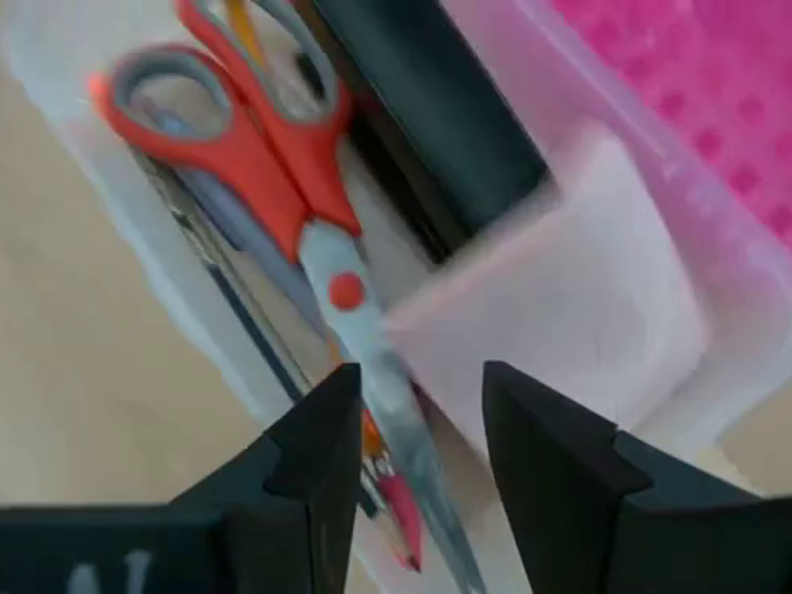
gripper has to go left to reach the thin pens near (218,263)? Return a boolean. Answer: True
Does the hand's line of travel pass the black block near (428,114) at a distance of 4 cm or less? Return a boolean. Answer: False
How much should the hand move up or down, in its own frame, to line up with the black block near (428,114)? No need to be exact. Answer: Up: 5 cm
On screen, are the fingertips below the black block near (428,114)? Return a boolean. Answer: True
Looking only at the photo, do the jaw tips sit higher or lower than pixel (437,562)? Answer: Higher
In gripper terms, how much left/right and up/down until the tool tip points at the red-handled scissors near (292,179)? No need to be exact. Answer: Left: 3 cm, then up: 3 cm
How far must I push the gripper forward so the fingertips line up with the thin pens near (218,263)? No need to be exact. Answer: 6 cm
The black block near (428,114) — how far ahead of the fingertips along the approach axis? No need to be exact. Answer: 4 cm
